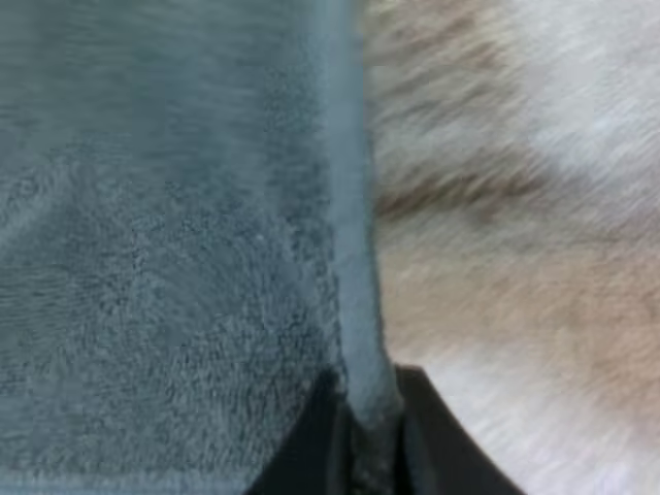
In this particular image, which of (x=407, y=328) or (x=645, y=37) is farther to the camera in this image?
(x=407, y=328)

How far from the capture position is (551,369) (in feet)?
0.536

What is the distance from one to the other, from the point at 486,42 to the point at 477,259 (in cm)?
5.4

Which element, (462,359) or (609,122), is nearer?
(609,122)

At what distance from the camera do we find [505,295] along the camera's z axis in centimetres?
16.5

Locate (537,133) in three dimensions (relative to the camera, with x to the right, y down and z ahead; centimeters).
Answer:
(4.8, -3.0, 15.3)

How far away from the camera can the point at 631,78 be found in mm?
142

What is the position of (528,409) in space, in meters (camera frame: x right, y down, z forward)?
(0.051, 0.041, 0.168)

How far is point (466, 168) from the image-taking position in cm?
16.2

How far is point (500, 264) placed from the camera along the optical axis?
0.536 feet

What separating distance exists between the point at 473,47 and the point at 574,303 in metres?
0.068

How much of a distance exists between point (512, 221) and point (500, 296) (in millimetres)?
20

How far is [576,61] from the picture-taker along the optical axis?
146mm

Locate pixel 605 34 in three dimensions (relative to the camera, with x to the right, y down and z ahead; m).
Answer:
(0.060, -0.050, 0.143)

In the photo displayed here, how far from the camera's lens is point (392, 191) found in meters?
0.172

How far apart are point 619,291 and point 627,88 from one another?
4.7 cm

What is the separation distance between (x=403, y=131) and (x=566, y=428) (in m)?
0.089

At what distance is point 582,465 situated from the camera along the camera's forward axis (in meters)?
0.164

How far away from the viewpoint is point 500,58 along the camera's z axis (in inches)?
6.03

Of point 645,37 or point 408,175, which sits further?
point 408,175
